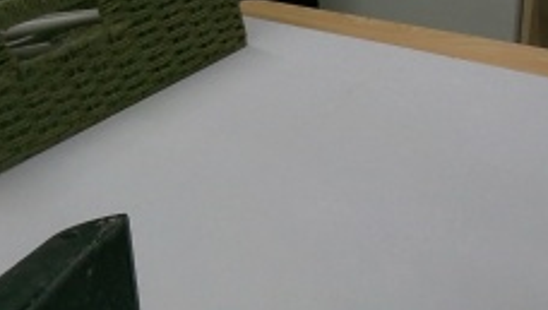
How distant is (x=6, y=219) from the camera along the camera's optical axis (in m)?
0.398

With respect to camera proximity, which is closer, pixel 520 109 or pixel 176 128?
pixel 520 109

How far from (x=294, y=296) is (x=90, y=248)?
0.708 ft

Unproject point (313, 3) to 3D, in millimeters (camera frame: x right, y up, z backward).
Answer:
(125, 459, -1633)

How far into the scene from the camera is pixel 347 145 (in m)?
0.395

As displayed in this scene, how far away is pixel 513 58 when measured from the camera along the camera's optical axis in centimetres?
47.7

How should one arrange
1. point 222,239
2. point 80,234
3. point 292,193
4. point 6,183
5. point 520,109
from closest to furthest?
point 80,234 → point 222,239 → point 292,193 → point 520,109 → point 6,183

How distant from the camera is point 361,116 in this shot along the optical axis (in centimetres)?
42.6

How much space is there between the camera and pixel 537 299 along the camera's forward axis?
0.247 m

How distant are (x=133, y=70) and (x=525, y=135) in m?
0.350

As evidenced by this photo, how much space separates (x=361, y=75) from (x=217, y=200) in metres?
0.198

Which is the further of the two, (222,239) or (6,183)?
(6,183)

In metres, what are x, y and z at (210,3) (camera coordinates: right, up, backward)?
(-0.062, 0.151, -0.548)

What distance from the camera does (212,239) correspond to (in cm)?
33.5

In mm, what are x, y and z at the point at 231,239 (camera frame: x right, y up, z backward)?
(-26, -53, -331)

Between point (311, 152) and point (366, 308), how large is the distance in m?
0.156

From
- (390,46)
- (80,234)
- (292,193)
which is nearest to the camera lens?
(80,234)

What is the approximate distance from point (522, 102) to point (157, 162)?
292mm

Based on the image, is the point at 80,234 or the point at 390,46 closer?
the point at 80,234

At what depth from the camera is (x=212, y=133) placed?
17.66 inches

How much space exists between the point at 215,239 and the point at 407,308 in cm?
13.2

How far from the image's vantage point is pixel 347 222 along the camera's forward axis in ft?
1.060

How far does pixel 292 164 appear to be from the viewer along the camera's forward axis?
1.273 feet
